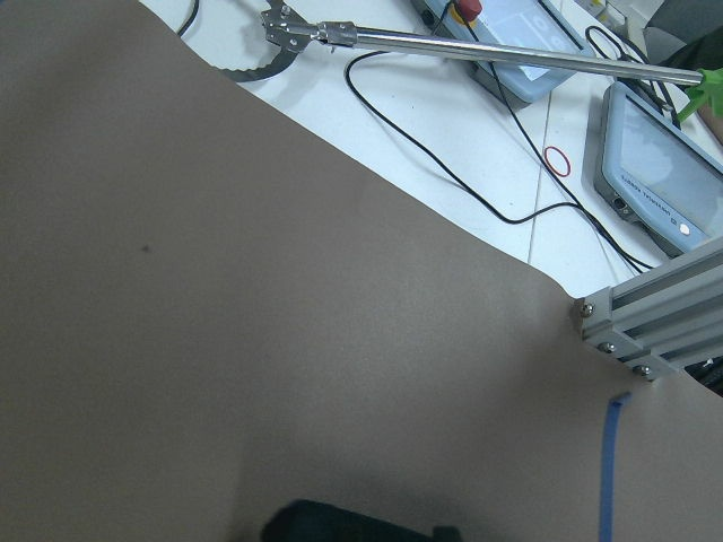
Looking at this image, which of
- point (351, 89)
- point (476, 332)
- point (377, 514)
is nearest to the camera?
point (377, 514)

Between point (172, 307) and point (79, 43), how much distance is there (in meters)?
0.142

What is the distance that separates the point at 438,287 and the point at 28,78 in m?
0.227

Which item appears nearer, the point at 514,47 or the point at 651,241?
the point at 514,47

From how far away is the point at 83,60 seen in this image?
0.253m

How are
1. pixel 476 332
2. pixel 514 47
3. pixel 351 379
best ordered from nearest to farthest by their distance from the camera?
1. pixel 351 379
2. pixel 476 332
3. pixel 514 47

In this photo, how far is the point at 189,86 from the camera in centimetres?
27.7

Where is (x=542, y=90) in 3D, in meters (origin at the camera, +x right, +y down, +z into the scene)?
(0.211, -0.214, 0.614)

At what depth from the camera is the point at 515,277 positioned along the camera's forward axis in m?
0.337

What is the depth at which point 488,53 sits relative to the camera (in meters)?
0.557

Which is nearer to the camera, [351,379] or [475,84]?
[351,379]

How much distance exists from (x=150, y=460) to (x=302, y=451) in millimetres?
61

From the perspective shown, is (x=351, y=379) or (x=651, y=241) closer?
(x=351, y=379)

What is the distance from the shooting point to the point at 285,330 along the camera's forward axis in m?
0.246

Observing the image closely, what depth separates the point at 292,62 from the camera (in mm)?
445

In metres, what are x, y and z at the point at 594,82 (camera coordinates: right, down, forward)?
(0.336, -0.277, 0.759)

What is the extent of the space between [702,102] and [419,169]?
1.815ft

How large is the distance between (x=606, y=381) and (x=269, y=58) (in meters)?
0.375

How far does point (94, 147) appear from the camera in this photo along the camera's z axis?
0.781ft

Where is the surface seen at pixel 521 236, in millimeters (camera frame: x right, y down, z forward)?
(160, -38, 530)

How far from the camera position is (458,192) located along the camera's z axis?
1.683 feet

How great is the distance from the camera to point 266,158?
282 millimetres

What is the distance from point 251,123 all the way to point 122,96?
0.212 ft
